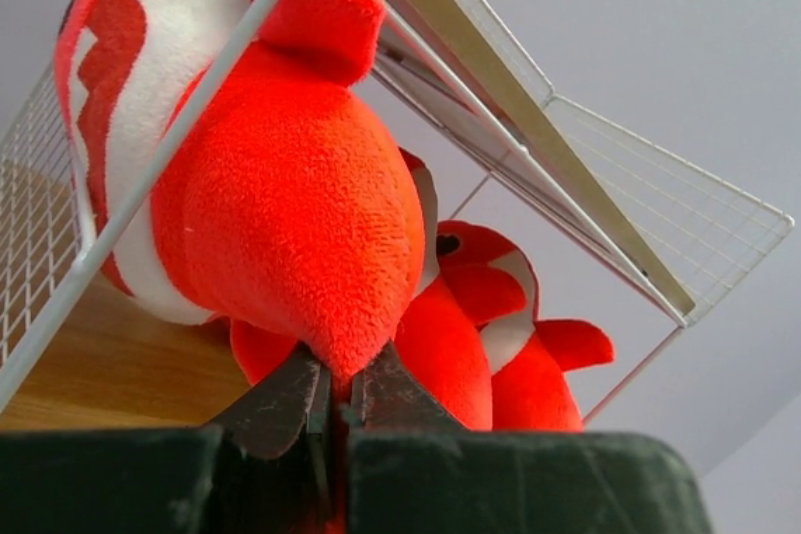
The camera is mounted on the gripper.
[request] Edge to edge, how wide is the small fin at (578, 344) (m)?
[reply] 0.04
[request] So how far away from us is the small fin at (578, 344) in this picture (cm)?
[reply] 32
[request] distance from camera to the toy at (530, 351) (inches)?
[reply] 12
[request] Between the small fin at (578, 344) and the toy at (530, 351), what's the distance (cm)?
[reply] 3
